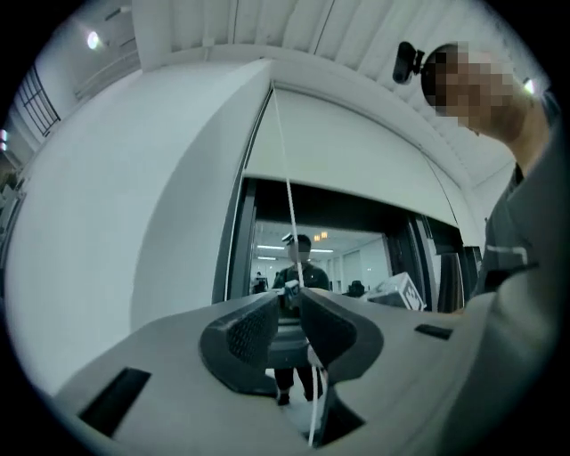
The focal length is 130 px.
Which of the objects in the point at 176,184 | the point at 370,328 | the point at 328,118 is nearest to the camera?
the point at 370,328

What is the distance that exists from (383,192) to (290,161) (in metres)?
0.405

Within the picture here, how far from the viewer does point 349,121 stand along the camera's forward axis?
0.732 m

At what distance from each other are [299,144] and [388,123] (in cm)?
122.0

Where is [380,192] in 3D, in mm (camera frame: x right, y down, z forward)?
(391, -140, 476)

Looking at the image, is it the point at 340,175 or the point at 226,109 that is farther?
the point at 340,175

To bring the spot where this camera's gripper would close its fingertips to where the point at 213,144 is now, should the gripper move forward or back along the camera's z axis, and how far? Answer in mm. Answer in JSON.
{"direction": "forward", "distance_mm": 89}

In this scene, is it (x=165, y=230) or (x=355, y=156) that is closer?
(x=165, y=230)

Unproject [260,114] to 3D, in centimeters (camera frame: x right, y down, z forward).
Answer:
(-12.0, -53.7, 52.4)

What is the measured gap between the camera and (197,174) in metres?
0.169

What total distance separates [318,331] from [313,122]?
81.3 cm

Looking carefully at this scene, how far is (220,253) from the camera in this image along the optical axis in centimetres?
30.8

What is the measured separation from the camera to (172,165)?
0.112 meters

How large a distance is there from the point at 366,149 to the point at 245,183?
0.667m

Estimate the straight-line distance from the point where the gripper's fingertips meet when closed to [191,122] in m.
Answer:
0.249

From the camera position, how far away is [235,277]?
0.325 meters

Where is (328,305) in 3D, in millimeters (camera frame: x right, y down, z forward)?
(25, 47, 70)

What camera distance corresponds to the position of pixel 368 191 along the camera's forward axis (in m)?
0.457

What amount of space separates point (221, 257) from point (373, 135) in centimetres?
114.5

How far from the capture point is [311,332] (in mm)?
83

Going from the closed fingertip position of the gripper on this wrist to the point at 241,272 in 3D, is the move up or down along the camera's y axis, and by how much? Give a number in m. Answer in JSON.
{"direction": "down", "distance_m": 0.067}

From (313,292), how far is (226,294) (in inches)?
11.31

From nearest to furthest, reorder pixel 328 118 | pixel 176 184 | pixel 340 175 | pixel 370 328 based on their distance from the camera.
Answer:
pixel 370 328
pixel 176 184
pixel 340 175
pixel 328 118

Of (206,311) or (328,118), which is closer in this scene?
(206,311)

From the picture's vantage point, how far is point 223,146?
0.244 m

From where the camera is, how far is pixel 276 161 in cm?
41.3

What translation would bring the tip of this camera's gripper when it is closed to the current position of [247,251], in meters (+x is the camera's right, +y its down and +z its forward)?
(-0.115, 0.016, 0.251)
